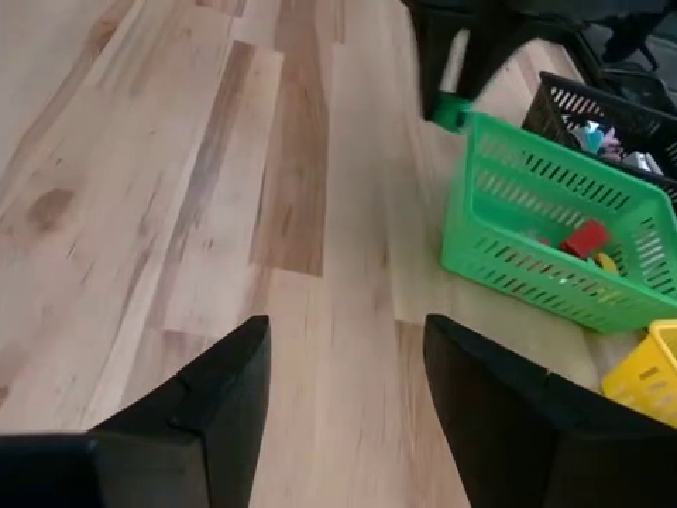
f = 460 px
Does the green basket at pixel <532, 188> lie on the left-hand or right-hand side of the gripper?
right

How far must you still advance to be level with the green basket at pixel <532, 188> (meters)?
0.241 m

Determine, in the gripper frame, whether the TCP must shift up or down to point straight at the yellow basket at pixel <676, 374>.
down

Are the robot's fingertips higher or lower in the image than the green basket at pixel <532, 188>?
lower

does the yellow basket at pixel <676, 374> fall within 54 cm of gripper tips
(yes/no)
yes

